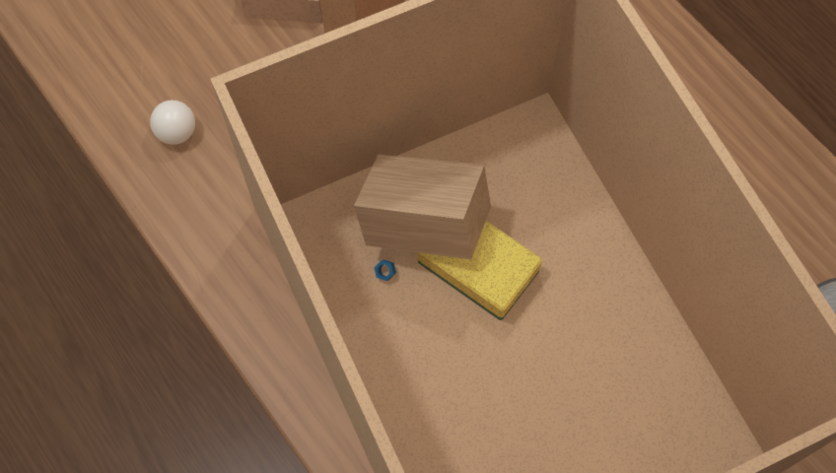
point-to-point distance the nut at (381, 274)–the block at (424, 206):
0.09 meters
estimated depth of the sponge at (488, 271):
0.90 meters
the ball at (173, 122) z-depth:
0.95 meters
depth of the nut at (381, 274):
0.93 meters
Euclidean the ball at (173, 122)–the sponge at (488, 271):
0.31 meters
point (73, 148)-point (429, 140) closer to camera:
point (429, 140)
